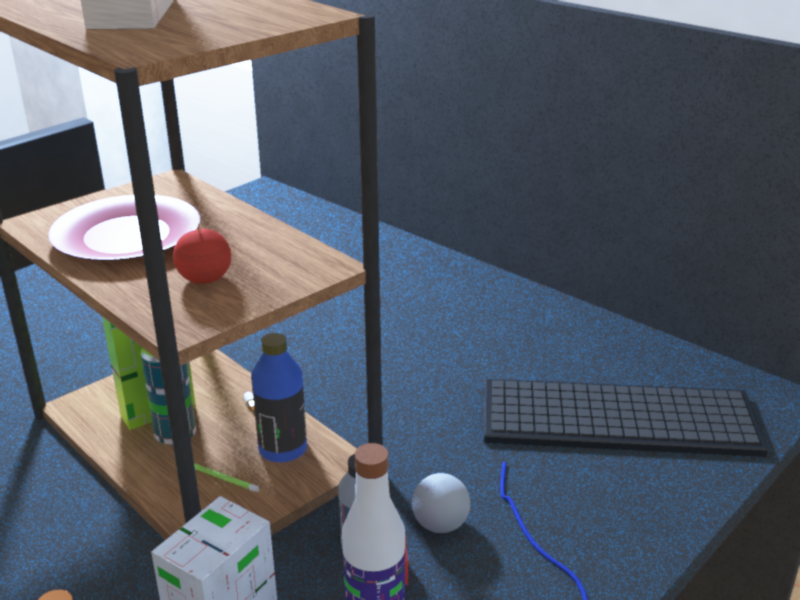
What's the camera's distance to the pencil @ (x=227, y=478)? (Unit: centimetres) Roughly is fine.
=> Approximately 115 centimeters
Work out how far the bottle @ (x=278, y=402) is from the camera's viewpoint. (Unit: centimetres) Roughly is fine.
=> Approximately 114 centimeters
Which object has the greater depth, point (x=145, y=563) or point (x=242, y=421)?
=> Point (x=242, y=421)
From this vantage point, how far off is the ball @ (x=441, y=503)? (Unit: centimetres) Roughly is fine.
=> Approximately 106 centimeters
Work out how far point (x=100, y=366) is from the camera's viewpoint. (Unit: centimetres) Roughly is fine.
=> Approximately 140 centimeters
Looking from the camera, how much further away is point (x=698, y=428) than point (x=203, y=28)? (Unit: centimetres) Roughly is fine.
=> Approximately 37 centimeters
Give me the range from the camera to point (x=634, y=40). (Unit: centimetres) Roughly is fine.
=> Approximately 132 centimeters
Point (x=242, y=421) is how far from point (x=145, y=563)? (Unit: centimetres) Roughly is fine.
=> Approximately 25 centimeters
